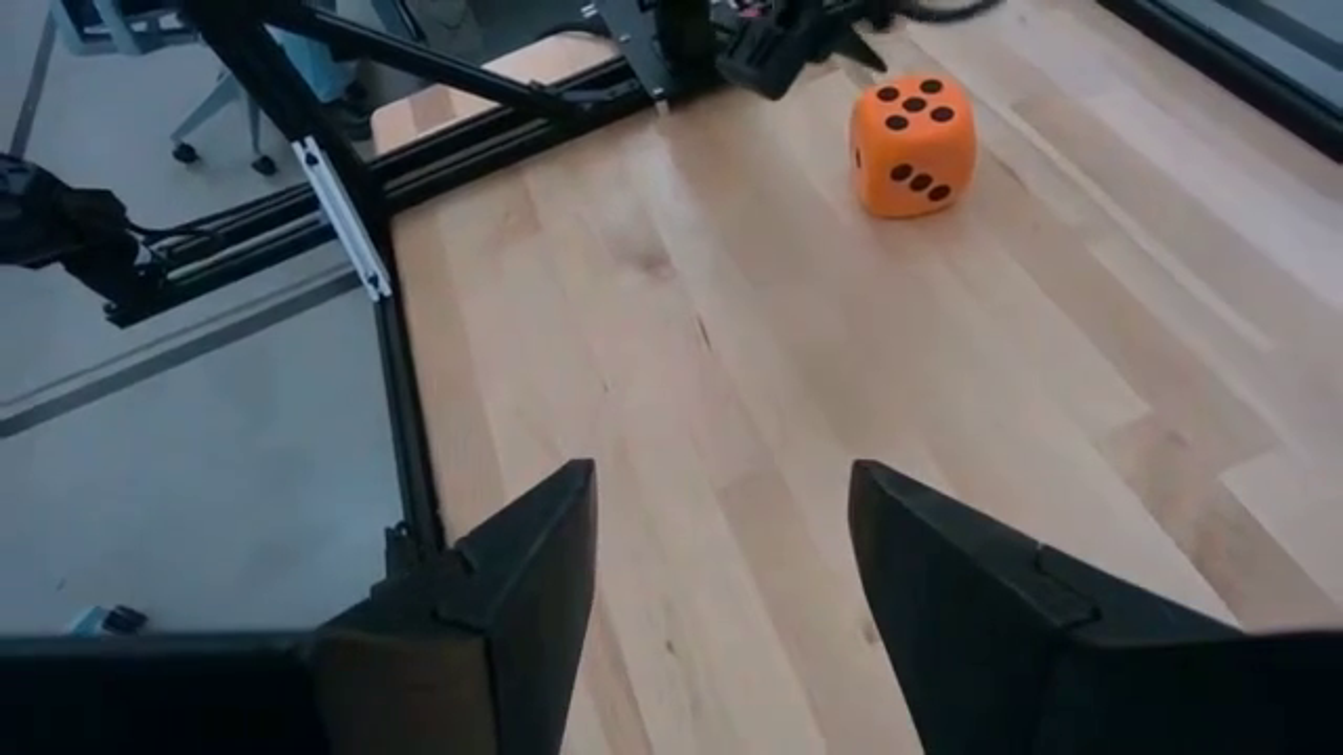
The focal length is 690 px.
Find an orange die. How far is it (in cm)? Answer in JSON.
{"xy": [911, 126], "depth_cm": 49.8}
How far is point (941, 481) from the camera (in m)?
0.44
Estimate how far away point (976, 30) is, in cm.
65.6
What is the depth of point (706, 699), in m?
0.40
